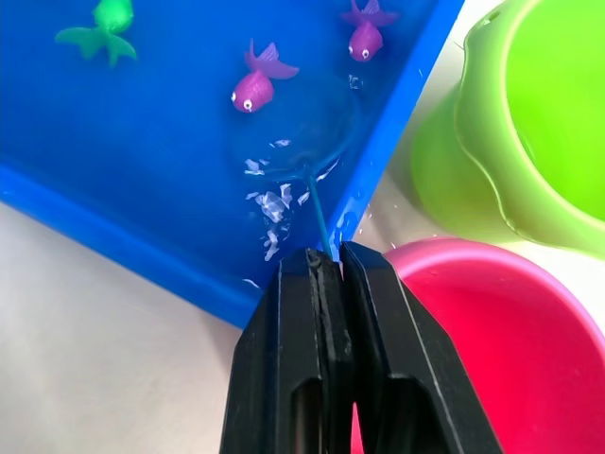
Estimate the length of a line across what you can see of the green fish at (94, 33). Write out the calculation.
True span ≈ 3.1 cm
Edges: (55, 37), (121, 32)
Span in pixels = sqrt((121 - 55)^2 + (37 - 32)^2) = 66 px
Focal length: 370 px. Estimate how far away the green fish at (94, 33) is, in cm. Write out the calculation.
Distance from the camera = focal length * true span / span in pixels = 370 * 3.1 / 66 = 17.4 cm
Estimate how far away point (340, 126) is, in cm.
18.8
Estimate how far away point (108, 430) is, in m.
0.166
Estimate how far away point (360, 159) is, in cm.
13.9
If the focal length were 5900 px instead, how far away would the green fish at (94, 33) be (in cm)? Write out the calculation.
Distance from the camera = focal length * true span / span in pixels = 5900 * 3.1 / 66 = 277.1 cm
